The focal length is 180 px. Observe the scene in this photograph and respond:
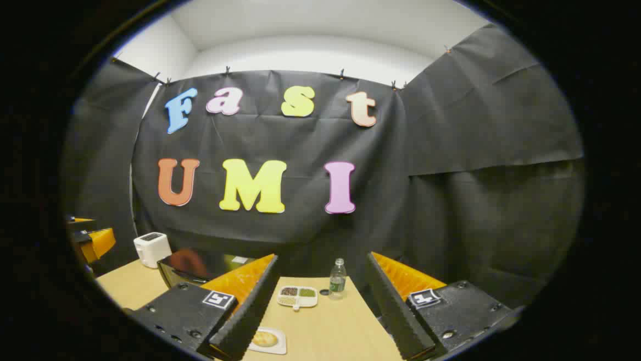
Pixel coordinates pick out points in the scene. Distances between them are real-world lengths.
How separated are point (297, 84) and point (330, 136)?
478mm

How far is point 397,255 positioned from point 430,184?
0.533m

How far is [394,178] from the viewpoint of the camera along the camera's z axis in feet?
3.221

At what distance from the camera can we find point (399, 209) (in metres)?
0.958

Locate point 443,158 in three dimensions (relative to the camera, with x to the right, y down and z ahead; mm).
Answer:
(605, -125, 701)

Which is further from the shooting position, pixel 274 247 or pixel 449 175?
pixel 274 247

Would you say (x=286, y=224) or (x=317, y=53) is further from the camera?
(x=317, y=53)

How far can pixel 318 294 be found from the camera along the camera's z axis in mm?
597

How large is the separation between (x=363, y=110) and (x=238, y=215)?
1009mm

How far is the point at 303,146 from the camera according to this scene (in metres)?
0.946

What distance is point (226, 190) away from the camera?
812 millimetres

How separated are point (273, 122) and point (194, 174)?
0.551m

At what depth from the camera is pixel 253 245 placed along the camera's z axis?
0.798m

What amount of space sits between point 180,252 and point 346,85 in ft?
5.120

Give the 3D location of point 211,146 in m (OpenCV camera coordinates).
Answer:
(-0.594, -0.213, 0.806)

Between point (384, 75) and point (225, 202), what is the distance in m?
1.534

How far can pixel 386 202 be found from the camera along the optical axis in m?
0.961

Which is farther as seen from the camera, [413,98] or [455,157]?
[413,98]

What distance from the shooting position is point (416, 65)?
1.224 m

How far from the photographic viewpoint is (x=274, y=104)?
94.5 centimetres

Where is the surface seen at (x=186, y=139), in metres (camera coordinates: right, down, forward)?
(-0.749, -0.265, 0.737)
